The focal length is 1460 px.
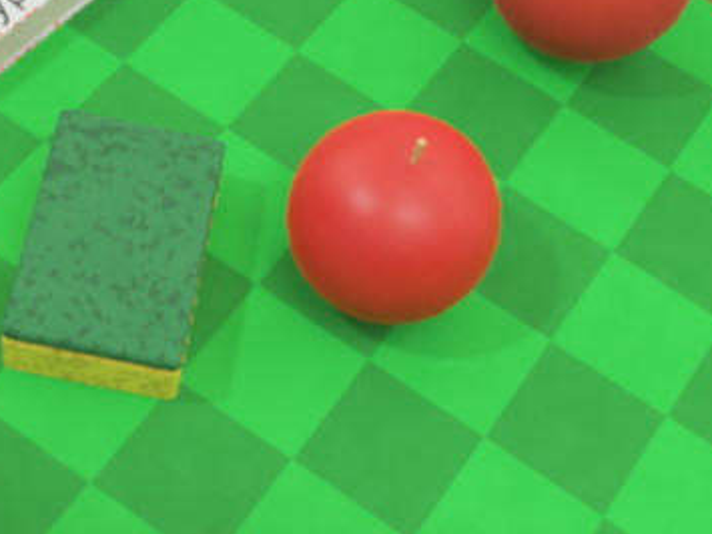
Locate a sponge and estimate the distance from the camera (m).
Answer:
[113, 255], 0.458 m

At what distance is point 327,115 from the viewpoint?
53.5 centimetres

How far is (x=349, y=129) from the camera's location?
0.464m

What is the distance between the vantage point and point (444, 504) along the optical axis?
0.465 m

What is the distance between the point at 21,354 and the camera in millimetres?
449

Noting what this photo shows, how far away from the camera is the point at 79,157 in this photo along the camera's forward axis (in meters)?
0.475

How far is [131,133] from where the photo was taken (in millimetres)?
483

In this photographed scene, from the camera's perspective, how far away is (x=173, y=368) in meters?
0.445
